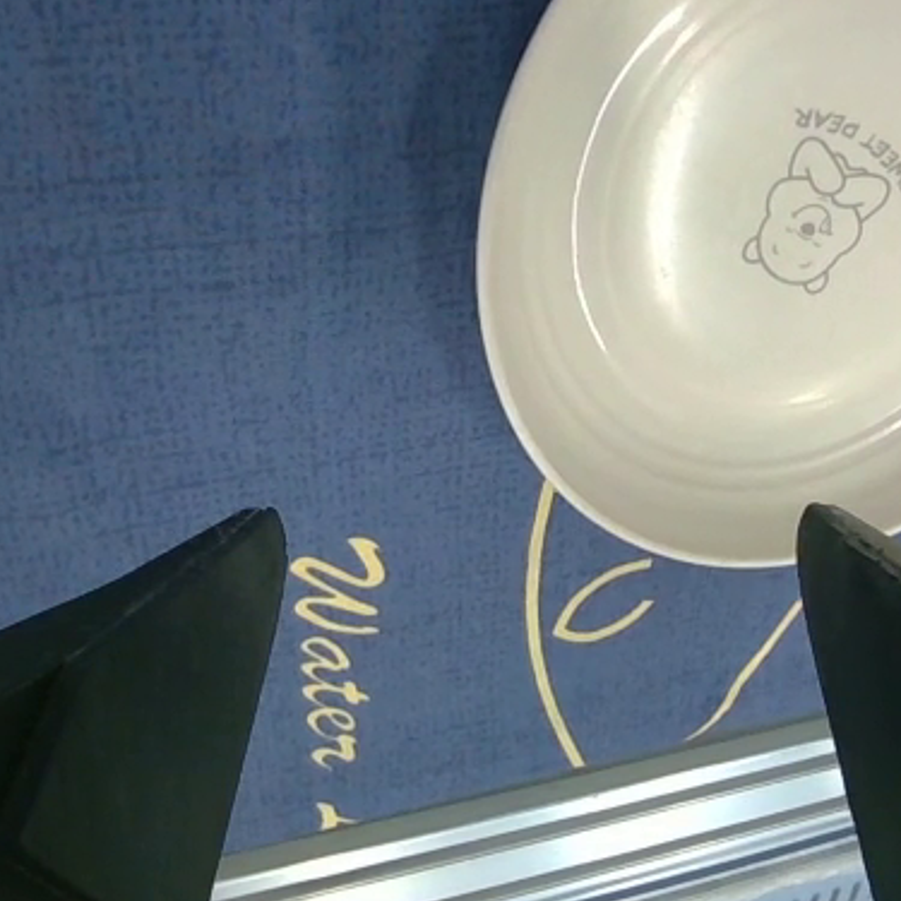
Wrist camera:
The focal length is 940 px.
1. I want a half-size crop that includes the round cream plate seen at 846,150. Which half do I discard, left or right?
Left
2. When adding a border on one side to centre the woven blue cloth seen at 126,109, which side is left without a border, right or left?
Right
